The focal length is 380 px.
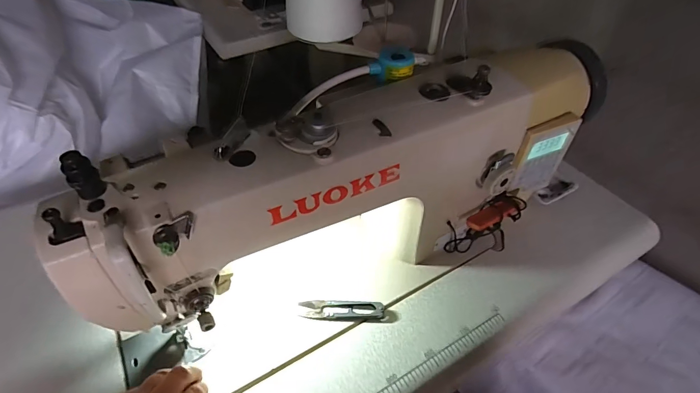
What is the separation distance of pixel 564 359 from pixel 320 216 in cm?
53.5

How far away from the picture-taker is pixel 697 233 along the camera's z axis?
0.87 metres

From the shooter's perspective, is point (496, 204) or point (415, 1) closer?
point (496, 204)

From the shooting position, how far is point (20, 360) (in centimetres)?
41.9

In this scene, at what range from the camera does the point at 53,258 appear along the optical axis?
0.25 meters

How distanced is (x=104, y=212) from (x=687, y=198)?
3.654 ft

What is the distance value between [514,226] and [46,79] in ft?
2.99

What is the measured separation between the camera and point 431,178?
15.63 inches

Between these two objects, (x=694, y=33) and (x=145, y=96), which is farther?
(x=145, y=96)

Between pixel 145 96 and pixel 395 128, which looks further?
pixel 145 96

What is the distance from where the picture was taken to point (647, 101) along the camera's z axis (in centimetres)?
79.3

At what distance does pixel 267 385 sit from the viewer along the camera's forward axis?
40.0 cm

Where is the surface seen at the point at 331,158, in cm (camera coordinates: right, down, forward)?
(-1.5, -3.2, 31.8)

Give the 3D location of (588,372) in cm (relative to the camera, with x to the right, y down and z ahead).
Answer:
(38.0, 28.1, 60.8)

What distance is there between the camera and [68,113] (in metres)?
0.79

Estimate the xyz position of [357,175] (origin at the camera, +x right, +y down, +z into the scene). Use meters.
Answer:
(0.007, -0.018, 0.334)

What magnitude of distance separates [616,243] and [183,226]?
0.57 meters

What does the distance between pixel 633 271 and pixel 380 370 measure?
1.894 feet

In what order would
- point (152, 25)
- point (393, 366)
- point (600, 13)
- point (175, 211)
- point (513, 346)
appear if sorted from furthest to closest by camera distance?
point (152, 25)
point (600, 13)
point (513, 346)
point (393, 366)
point (175, 211)

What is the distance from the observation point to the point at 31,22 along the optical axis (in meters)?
0.84

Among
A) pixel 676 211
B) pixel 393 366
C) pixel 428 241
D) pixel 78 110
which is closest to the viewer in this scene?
pixel 393 366

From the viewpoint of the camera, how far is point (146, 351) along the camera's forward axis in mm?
420

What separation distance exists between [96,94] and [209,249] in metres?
0.87
